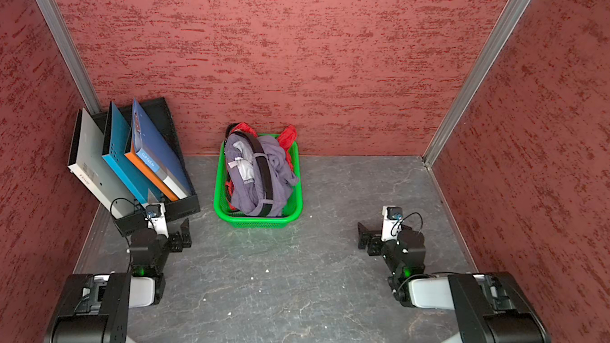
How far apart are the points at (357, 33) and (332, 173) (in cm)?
47.1
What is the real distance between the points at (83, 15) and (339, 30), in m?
0.691
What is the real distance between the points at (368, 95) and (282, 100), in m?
0.278
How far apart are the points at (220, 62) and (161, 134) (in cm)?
31.9
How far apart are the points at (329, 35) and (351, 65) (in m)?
0.125
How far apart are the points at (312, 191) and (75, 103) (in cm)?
80.8
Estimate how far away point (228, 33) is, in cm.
90.1
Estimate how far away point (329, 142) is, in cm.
122.2
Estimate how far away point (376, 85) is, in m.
1.031
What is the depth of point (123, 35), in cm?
91.0
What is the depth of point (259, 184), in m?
0.942
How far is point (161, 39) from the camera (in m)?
0.920
